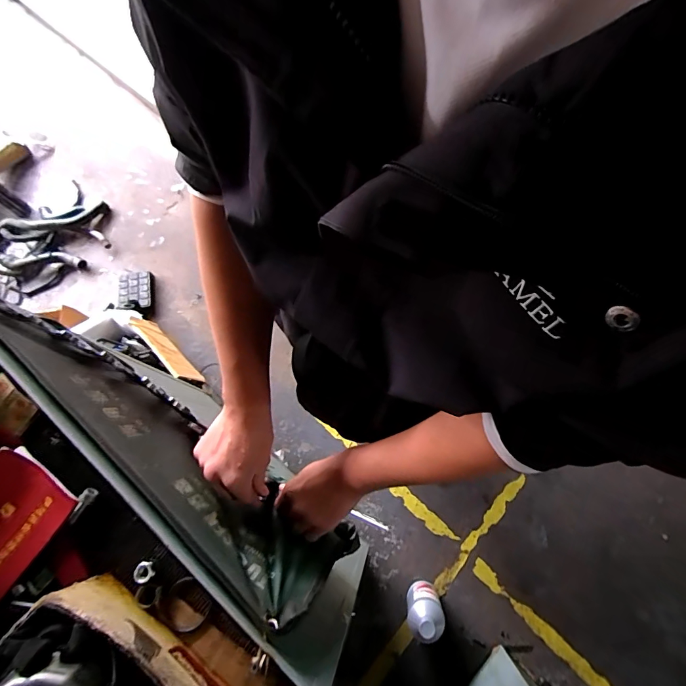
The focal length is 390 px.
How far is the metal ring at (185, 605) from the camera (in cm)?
36.6
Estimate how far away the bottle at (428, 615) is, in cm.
109.4
